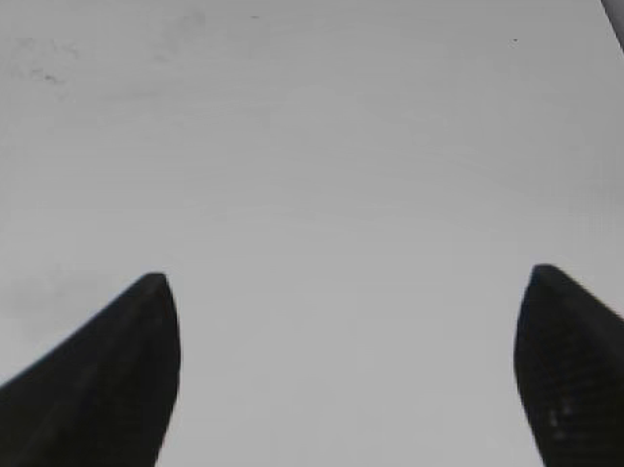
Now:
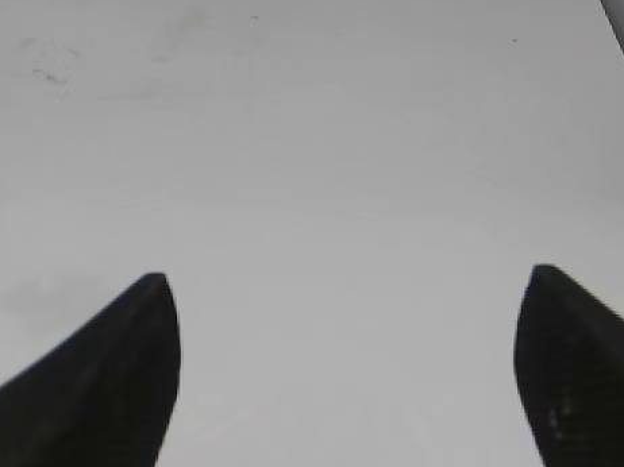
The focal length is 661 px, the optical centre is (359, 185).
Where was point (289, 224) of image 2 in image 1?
[288, 224]
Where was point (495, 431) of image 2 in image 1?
[494, 431]
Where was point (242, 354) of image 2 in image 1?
[241, 354]
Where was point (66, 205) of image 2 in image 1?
[65, 206]
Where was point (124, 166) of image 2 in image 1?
[123, 166]
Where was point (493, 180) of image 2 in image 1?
[493, 180]
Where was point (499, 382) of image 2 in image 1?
[498, 383]
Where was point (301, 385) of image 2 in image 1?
[301, 386]
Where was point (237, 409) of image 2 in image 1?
[236, 410]
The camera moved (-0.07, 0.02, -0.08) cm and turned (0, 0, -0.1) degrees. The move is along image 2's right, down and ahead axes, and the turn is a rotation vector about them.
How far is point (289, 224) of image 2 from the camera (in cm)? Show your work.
In image 1: (288, 224)
Lens distortion: small
Without the rotation = (288, 224) rotated by (0, 0, 0.1) degrees = (288, 224)
Shift in x = 288 − 289 = -1 px, too small to triangulate
Depth by eye ≈ 37.8 cm
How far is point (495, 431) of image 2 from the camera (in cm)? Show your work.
In image 1: (494, 431)
Lens distortion: small
Without the rotation = (494, 431) rotated by (0, 0, 0.1) degrees = (494, 431)
Shift in x = 494 − 495 = -1 px, too small to triangulate
Depth by eye ≈ 32.0 cm
